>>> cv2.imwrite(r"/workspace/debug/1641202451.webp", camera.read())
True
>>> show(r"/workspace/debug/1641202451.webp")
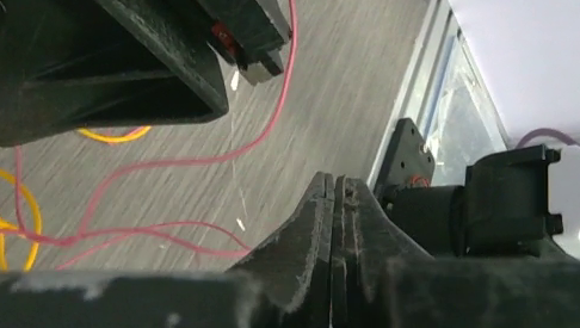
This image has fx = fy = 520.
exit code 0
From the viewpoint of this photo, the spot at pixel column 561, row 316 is 31 millimetres away.
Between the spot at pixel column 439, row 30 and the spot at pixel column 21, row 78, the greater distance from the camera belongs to the spot at pixel column 439, row 30.
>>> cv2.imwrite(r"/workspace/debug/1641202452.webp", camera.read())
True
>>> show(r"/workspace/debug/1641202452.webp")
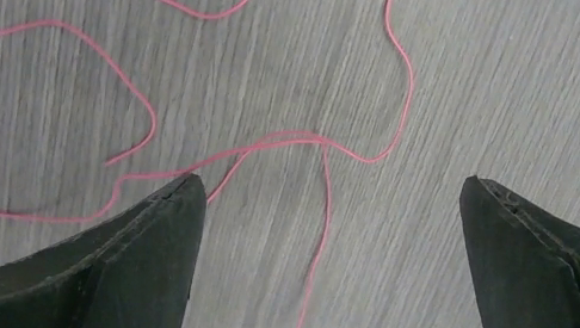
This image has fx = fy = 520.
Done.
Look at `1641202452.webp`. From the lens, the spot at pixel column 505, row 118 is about 229 millimetres away.
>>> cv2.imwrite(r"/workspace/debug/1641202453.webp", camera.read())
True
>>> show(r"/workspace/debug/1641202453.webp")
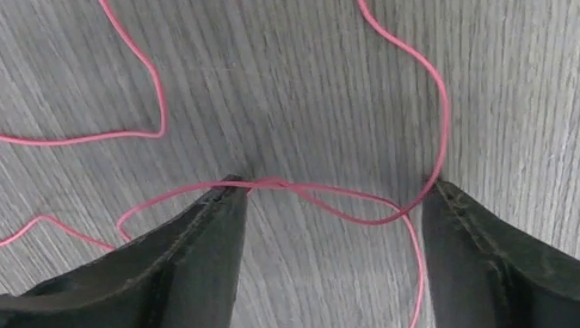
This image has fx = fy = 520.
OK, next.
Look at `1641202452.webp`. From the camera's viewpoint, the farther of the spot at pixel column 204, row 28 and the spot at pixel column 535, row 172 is the spot at pixel column 535, row 172.
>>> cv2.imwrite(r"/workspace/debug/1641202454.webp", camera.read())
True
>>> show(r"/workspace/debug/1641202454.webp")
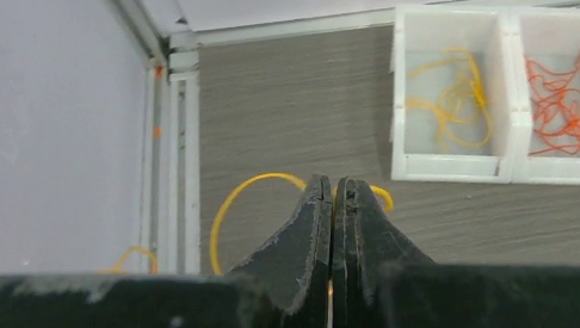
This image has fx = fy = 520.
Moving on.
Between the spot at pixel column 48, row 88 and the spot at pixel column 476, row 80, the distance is 426 millimetres.
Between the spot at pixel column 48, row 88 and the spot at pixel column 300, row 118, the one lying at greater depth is the spot at pixel column 300, row 118.
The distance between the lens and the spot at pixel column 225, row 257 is 540 millimetres.
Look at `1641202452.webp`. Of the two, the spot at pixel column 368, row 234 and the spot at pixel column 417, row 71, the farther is the spot at pixel column 368, row 234.
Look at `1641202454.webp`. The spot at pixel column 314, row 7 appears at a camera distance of 633 millimetres.
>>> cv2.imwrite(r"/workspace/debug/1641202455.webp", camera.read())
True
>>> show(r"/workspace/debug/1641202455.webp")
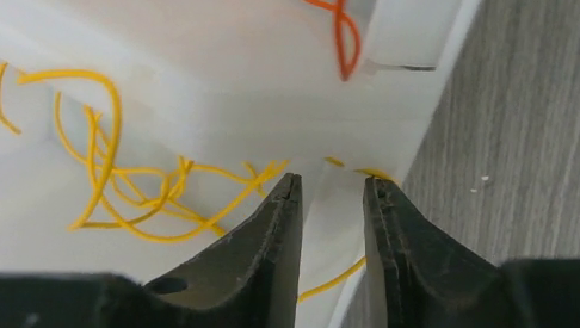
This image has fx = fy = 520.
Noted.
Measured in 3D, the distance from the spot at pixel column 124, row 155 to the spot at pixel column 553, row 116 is 173 millimetres.
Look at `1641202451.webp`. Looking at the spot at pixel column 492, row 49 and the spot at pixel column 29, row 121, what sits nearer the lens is the spot at pixel column 29, row 121.
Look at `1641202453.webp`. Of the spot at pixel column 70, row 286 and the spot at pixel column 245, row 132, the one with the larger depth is the spot at pixel column 245, row 132.
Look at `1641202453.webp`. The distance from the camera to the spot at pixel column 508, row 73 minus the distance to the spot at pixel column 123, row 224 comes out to -53 millimetres.
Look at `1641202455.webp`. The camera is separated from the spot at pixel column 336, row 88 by 130 millimetres.
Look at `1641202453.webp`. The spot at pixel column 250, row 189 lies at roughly 155 millimetres from the camera.
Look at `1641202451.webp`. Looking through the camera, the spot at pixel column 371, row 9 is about 451 millimetres away.
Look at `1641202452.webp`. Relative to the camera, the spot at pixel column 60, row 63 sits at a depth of 196 millimetres.
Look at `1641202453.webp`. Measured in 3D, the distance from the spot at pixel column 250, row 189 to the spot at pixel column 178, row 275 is 67 millimetres.
